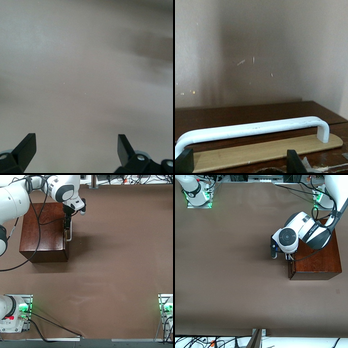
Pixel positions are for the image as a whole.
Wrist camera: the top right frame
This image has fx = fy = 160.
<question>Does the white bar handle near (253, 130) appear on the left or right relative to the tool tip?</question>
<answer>right</answer>
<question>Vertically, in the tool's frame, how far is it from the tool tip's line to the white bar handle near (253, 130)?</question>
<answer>0.025 m up</answer>
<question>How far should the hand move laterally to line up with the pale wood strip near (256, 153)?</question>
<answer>0.017 m right</answer>
